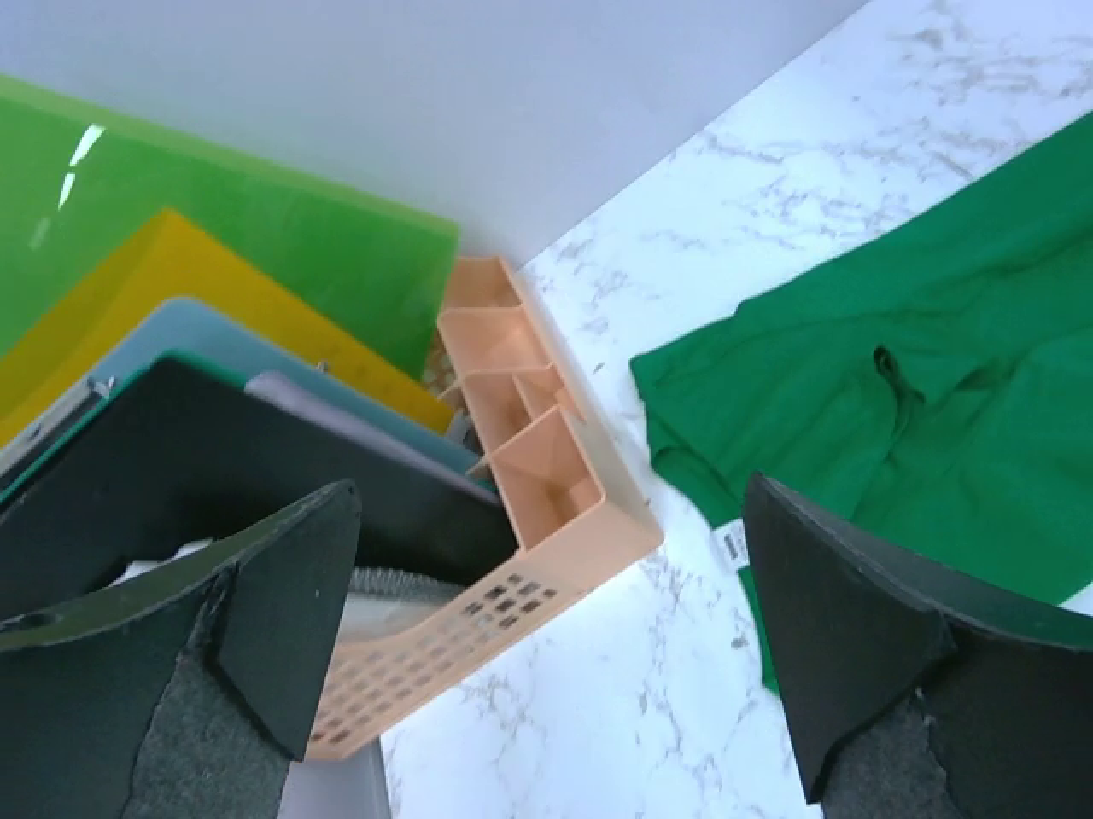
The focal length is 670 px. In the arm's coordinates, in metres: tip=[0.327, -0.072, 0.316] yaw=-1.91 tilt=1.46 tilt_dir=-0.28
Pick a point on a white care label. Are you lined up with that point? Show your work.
White care label: pixel (730, 538)
Spot straight below the gripper: (848, 693)
Offset right in the image ≈ -0.051 m
Offset up in the image ≈ 0.101 m
Image right, in the arm's axes = (cos(yaw), sin(yaw)) = (cos(-1.91), sin(-1.91)) = (-0.333, -0.943)
Image up, in the arm's axes = (-sin(yaw), cos(yaw)) = (0.943, -0.333)
Move = offset right × image right + offset up × image up = -0.051 × (-0.333, -0.943) + 0.101 × (0.943, -0.333) = (0.112, 0.014) m
Target = tip + move = (0.327, -0.072) + (0.112, 0.014) = (0.439, -0.058) m
Distance to move = √(0.112² + 0.014²) = 0.113 m
Lined up (within 0.02 m)? 0.113 ≥ 0.02, so no
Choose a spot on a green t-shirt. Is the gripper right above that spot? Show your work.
Green t-shirt: pixel (909, 384)
Spot straight below the gripper: (848, 693)
Offset right in the image ≈ 0.078 m
Offset up in the image ≈ 0.158 m
Image right, in the arm's axes = (cos(yaw), sin(yaw)) = (cos(-1.91), sin(-1.91)) = (-0.333, -0.943)
Image up, in the arm's axes = (-sin(yaw), cos(yaw)) = (0.943, -0.333)
Move = offset right × image right + offset up × image up = 0.078 × (-0.333, -0.943) + 0.158 × (0.943, -0.333) = (0.123, -0.126) m
Target = tip + move = (0.327, -0.072) + (0.123, -0.126) = (0.450, -0.198) m
Distance to move = √(0.123² + (-0.126)²) = 0.176 m
Lined up (within 0.02 m)? 0.176 ≥ 0.02, so no
